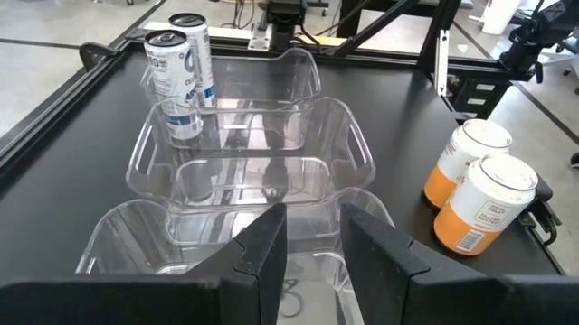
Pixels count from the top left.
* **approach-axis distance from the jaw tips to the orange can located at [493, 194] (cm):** 16.5
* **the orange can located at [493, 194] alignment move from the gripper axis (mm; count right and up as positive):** (+189, -70)
